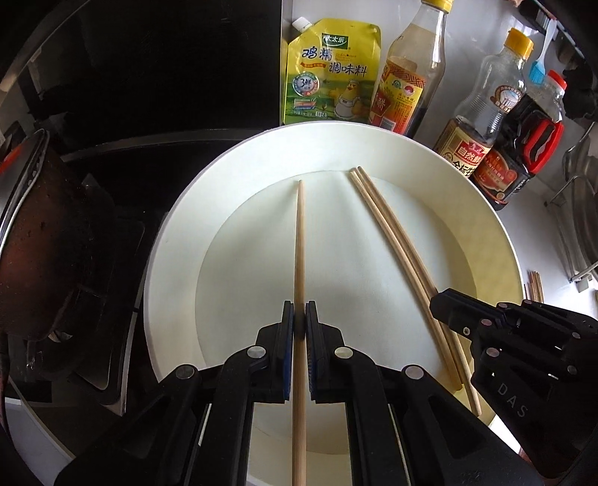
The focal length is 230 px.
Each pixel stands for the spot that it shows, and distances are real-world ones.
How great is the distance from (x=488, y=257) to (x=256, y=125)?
0.319 metres

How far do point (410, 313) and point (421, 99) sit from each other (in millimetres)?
220

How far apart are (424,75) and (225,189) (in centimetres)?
22.9

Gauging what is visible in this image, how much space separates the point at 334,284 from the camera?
0.179 metres

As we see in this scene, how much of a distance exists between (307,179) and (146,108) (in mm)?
272

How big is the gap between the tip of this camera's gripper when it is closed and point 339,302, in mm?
52

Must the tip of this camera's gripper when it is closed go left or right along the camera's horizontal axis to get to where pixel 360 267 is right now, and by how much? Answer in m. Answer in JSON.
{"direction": "right", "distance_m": 0.051}

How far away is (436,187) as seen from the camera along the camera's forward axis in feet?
0.662

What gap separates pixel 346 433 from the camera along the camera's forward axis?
126 millimetres

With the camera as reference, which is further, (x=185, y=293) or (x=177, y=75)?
(x=177, y=75)

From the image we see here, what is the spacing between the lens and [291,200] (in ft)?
0.690

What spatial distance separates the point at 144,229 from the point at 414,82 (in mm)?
329

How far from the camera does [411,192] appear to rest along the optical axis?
0.224 m

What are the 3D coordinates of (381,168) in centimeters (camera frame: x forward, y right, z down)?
(22.0, 8.6, -8.6)

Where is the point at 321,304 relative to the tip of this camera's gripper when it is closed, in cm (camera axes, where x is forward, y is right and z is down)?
(4.0, 1.7, 0.6)

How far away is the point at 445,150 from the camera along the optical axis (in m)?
0.226

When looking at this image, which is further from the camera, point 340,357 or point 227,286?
point 227,286

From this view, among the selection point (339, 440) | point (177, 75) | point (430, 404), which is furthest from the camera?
point (177, 75)

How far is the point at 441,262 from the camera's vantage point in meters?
0.194

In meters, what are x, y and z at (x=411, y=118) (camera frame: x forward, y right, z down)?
(0.209, 0.129, -0.150)

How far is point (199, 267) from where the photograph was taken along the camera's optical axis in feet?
0.572

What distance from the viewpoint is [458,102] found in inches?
7.18

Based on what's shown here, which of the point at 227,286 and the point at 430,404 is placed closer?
the point at 430,404

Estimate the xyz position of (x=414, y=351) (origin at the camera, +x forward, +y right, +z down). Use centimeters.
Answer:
(15.6, 9.3, 8.2)

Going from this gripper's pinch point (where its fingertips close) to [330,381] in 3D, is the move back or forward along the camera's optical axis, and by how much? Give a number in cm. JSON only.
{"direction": "back", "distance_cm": 6.3}

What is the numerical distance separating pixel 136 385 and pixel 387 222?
28.7cm

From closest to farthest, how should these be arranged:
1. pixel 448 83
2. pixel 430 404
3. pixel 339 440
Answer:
pixel 430 404 < pixel 339 440 < pixel 448 83
